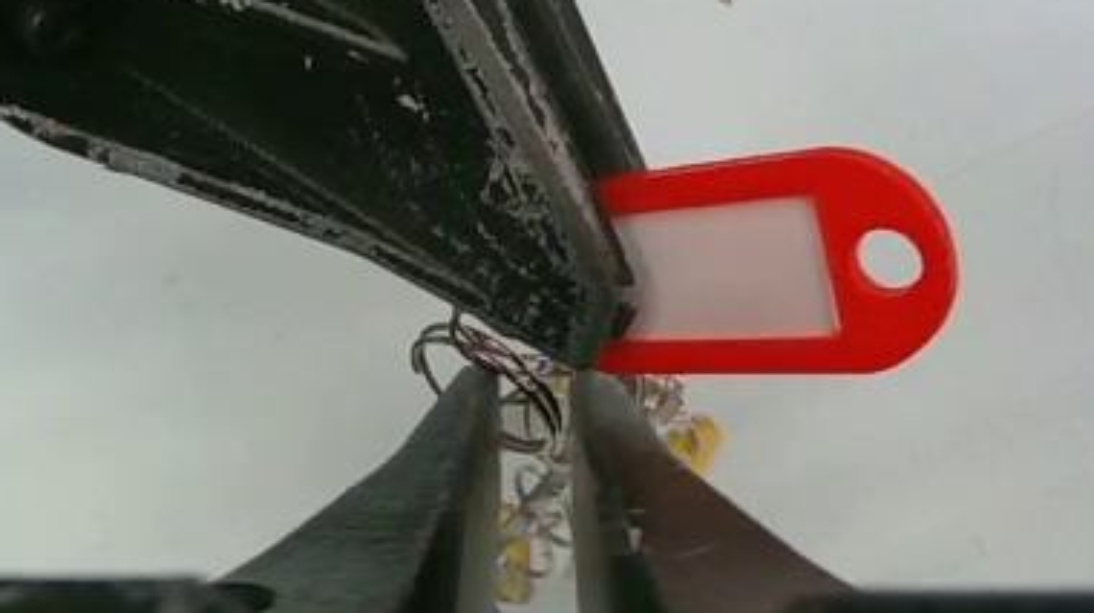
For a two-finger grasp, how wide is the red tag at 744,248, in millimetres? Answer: 22 mm
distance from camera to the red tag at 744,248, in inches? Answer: 4.4 in
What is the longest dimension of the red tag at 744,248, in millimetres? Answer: 33 mm
